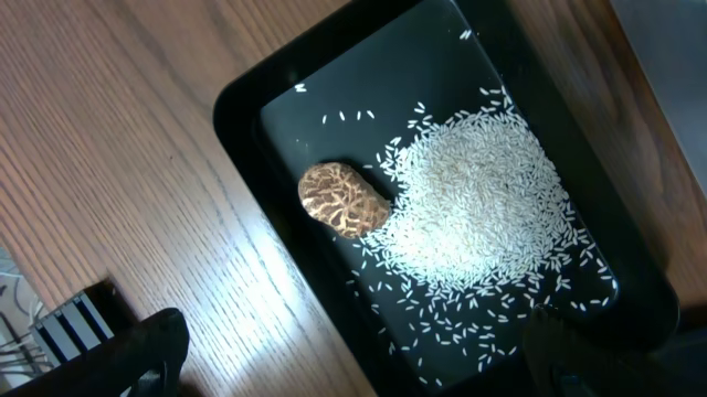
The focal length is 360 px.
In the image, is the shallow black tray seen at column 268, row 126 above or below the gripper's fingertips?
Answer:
Above
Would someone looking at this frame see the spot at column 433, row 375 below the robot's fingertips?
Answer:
Yes
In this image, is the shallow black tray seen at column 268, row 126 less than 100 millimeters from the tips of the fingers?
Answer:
No
